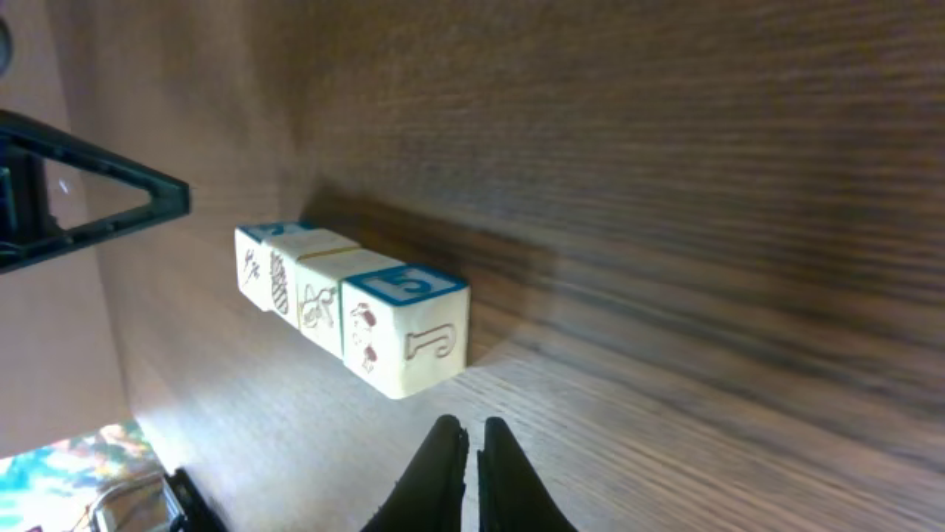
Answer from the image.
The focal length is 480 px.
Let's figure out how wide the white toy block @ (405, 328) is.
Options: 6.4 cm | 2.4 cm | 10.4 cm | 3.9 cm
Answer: 3.9 cm
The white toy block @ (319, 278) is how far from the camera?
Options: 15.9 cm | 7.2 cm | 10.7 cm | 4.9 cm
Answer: 15.9 cm
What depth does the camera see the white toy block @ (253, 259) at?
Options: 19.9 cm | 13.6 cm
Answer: 19.9 cm
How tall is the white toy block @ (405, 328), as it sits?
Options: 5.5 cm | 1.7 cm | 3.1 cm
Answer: 3.1 cm
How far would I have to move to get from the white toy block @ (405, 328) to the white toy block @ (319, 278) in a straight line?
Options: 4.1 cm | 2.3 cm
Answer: 4.1 cm
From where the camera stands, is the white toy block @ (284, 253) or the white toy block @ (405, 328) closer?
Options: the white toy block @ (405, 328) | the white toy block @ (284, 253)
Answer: the white toy block @ (405, 328)
